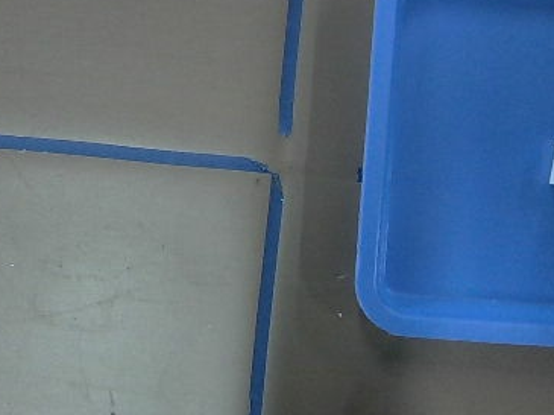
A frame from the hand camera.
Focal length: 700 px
[request] Give me the depth of point column 248, row 136. Use centimetres.
[reply] 50.3 centimeters.
[request] how far away is point column 55, row 158 from the camera in this shot
Use centimetres.
[reply] Depth: 49.9 centimeters.
[request] Give the depth of point column 243, row 326 relative to the camera. Use centimetres.
[reply] 50.9 centimeters or so.
[request] Is the separation between point column 62, row 316 and the camera under 73 centimeters? Reply YES or NO.
[reply] YES
[request] If I drew a straight line from point column 468, row 79 to point column 516, row 243, how long would it be? Use centimetres.
[reply] Straight line: 12.1 centimeters.
[request] From the camera, how far is point column 516, row 243? Use centimetres.
[reply] It's roughly 51.3 centimeters from the lens.
[request] Give me the range from the camera to point column 498, row 101. Use centimetres.
[reply] About 50.7 centimeters.
